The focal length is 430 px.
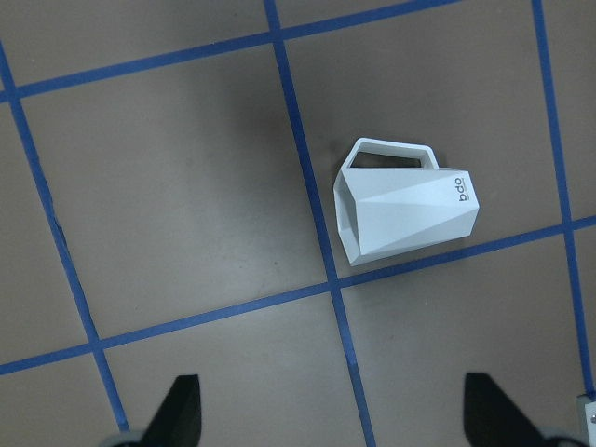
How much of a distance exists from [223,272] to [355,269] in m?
0.127

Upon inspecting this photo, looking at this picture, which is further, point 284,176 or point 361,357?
point 361,357

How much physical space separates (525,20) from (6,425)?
622 millimetres

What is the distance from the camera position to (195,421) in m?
0.137

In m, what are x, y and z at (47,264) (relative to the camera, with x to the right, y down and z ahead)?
(-0.231, 0.038, 0.391)

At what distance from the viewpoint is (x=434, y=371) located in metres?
0.443

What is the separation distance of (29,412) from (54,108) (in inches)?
11.32

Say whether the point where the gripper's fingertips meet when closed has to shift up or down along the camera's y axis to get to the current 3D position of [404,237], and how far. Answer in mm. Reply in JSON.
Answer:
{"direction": "up", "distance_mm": 47}

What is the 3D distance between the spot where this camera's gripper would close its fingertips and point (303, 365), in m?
0.281

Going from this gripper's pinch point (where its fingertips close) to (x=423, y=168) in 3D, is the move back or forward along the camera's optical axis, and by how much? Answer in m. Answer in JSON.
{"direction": "forward", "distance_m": 0.207}

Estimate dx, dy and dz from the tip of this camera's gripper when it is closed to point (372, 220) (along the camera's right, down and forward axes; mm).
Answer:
(42, -60, 174)

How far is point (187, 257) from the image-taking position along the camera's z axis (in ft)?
1.317

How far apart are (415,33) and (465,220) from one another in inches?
6.88

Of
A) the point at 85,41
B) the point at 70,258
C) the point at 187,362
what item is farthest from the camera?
the point at 187,362

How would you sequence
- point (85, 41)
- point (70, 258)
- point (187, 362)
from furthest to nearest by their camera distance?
1. point (187, 362)
2. point (70, 258)
3. point (85, 41)

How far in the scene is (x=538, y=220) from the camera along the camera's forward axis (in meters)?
0.427

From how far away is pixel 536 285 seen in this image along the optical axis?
43.9cm

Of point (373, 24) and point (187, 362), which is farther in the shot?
point (187, 362)

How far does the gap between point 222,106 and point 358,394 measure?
312mm

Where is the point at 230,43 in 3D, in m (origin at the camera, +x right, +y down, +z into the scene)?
(-0.062, -0.157, 0.376)

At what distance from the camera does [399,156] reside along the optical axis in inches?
15.84

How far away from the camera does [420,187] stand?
0.343 m

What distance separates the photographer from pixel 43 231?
386 millimetres

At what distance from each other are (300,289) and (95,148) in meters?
0.225

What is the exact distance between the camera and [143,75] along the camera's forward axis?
1.225 ft

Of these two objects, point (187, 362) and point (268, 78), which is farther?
point (187, 362)

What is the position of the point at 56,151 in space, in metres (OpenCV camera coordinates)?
(-0.215, -0.063, 0.377)
